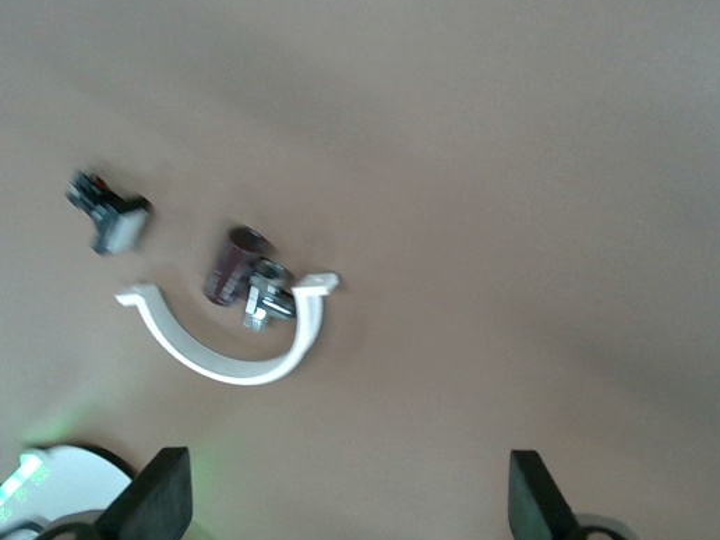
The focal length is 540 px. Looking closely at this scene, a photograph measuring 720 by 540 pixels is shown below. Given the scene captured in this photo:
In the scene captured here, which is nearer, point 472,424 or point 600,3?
point 600,3

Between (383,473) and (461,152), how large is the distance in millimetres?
304

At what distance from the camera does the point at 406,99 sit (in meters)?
0.34

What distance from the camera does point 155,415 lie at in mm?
555

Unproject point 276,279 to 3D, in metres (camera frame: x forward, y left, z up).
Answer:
(0.422, 0.064, -0.008)

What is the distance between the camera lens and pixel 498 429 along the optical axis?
0.43 metres

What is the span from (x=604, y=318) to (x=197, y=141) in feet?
1.05

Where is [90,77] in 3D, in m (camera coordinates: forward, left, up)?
(0.409, 0.200, 0.143)

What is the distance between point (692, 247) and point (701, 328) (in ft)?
0.20

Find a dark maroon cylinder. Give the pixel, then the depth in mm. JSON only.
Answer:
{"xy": [232, 264], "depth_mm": 413}

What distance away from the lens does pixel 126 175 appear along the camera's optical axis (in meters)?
0.44

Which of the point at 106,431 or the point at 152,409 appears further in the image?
the point at 106,431

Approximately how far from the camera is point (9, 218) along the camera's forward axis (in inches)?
19.60

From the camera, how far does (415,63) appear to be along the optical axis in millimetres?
334

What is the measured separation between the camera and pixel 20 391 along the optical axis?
606 millimetres

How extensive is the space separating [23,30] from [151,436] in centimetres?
38.8

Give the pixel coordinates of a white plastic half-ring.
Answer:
[249, 371]

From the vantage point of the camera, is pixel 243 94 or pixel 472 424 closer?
pixel 243 94

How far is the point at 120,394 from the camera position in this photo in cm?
55.7

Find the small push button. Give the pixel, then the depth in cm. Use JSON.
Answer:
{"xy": [106, 208], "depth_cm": 42.9}
